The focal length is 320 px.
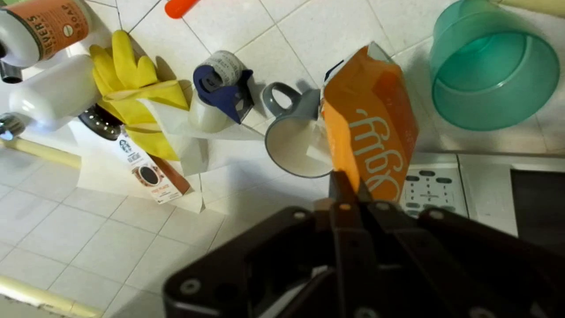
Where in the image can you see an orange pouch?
[379, 119]

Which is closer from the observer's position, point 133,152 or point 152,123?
point 152,123

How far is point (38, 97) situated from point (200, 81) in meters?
0.223

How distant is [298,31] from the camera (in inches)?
15.99

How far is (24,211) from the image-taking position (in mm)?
658

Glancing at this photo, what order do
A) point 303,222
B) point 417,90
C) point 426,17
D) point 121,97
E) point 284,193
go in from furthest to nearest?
point 284,193 → point 121,97 → point 417,90 → point 426,17 → point 303,222

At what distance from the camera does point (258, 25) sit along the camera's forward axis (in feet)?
1.364

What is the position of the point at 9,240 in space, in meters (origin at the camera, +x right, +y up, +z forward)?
(-0.519, -0.152, 0.610)

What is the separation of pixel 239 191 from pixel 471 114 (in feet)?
1.483

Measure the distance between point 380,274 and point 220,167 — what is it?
54.1 cm

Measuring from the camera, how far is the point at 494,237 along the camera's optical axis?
107mm

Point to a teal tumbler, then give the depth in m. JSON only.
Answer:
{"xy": [494, 94], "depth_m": 0.298}

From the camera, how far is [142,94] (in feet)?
1.592

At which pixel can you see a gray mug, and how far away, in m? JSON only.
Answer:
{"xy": [287, 148], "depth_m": 0.437}

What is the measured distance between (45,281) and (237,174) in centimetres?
37.8

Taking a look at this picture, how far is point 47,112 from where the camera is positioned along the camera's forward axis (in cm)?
44.7

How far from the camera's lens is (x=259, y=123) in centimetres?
51.7

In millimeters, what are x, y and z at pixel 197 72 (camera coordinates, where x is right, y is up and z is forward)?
(-114, 114, 423)

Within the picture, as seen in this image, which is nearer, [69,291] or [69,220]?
[69,291]

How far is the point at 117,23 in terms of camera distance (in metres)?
0.468
